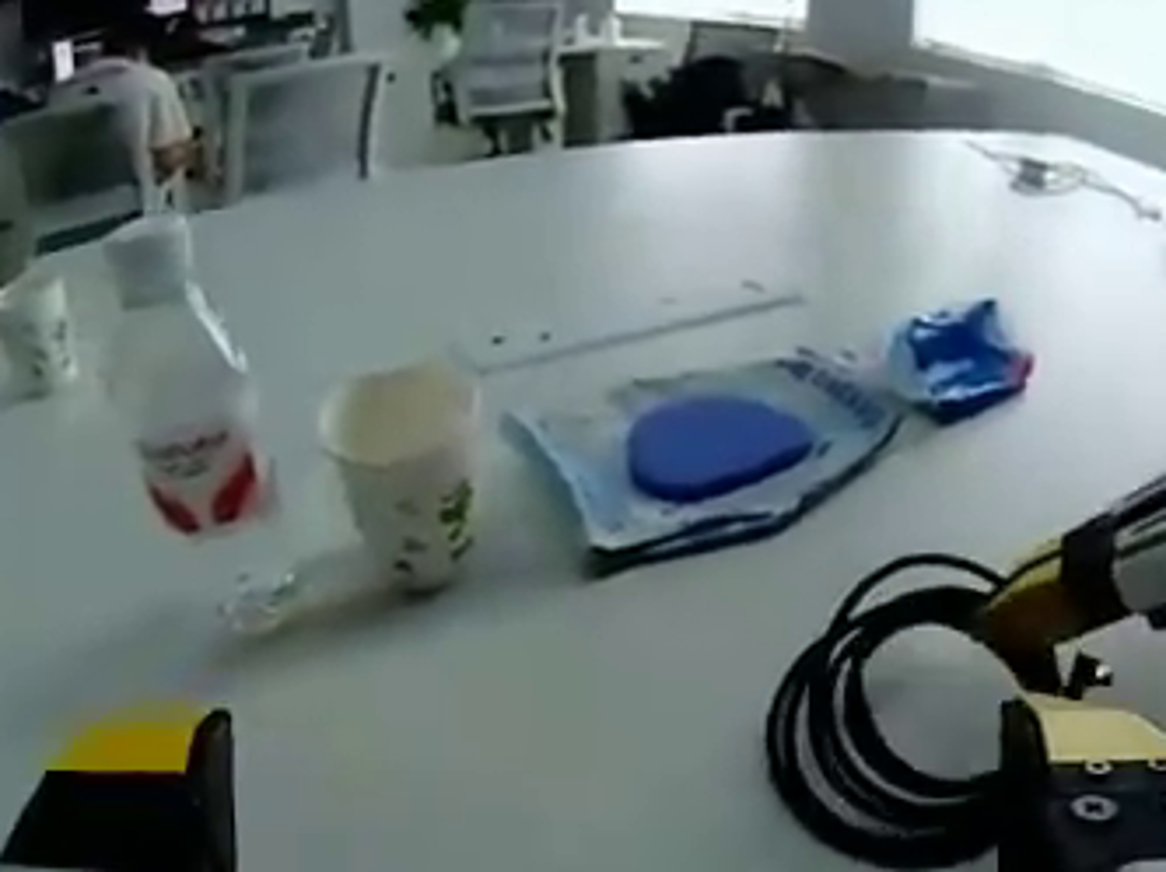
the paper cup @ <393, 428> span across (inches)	2.1
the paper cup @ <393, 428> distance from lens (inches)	12.5
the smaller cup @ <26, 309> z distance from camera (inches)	17.3
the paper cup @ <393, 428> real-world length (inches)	3.8
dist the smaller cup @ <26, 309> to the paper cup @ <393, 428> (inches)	14.7
